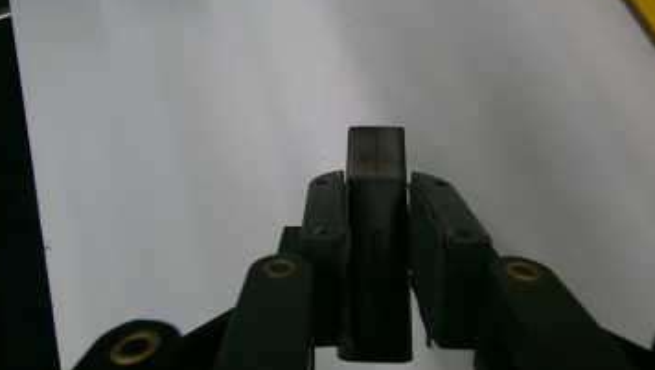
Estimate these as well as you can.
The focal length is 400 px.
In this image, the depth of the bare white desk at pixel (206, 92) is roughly 19.7 centimeters.
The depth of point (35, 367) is 21.8 centimeters.
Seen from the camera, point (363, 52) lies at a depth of 19.3 centimeters.
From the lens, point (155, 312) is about 17.1 centimeters away.
